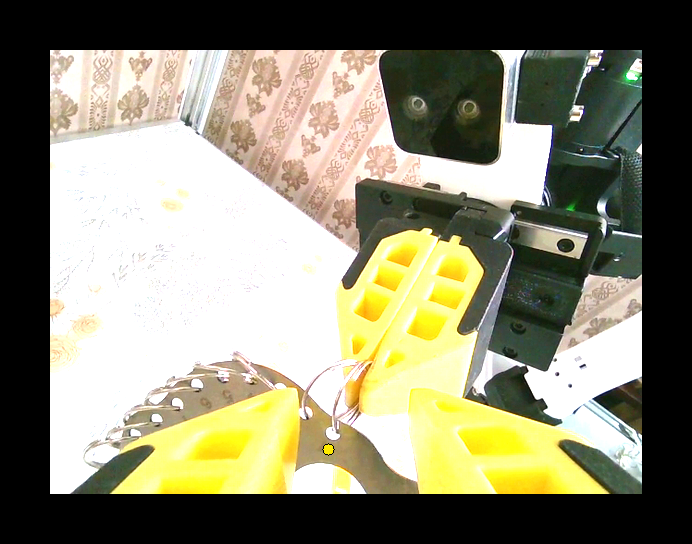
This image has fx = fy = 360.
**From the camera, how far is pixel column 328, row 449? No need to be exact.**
Around 10 centimeters

